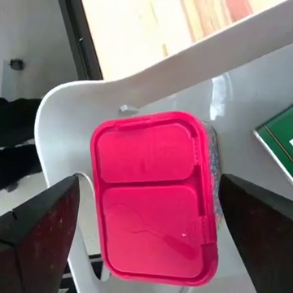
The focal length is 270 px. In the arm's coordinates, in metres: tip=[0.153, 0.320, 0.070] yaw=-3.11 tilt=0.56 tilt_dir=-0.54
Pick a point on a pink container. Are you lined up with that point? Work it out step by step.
Pink container: pixel (152, 195)
Spot straight below the gripper: (154, 191)
Gap right in the picture ≈ 0.002 m
Gap up in the picture ≈ 0.001 m
Picture right, in the arm's axes = (cos(yaw), sin(yaw)) = (cos(-3.11), sin(-3.11)) = (-1.000, -0.032)
Picture up, in the arm's axes = (-sin(yaw), cos(yaw)) = (0.032, -1.000)
Move = gap right × picture right + gap up × picture up = 0.002 × (-1.000, -0.032) + 0.001 × (0.032, -1.000) = (-0.002, -0.001) m
Target = tip + move = (0.153, 0.320) + (-0.002, -0.001) = (0.151, 0.319) m
Length of the move = √((-0.002)² + (-0.001)²) = 0.002 m
Lined up (within 0.02 m)? 0.002 < 0.02, so yes
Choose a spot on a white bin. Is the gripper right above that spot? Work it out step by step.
White bin: pixel (140, 74)
Spot straight below the gripper: (154, 191)
Gap right in the picture ≈ -0.017 m
Gap up in the picture ≈ 0.054 m
Picture right, in the arm's axes = (cos(yaw), sin(yaw)) = (cos(-3.11), sin(-3.11)) = (-1.000, -0.032)
Picture up, in the arm's axes = (-sin(yaw), cos(yaw)) = (0.032, -1.000)
Move = gap right × picture right + gap up × picture up = -0.017 × (-1.000, -0.032) + 0.054 × (0.032, -1.000) = (0.019, -0.053) m
Target = tip + move = (0.153, 0.320) + (0.019, -0.053) = (0.172, 0.267) m
Length of the move = √(0.019² + (-0.053)²) = 0.056 m
Lined up (within 0.02 m)? 0.056 ≥ 0.02, so no
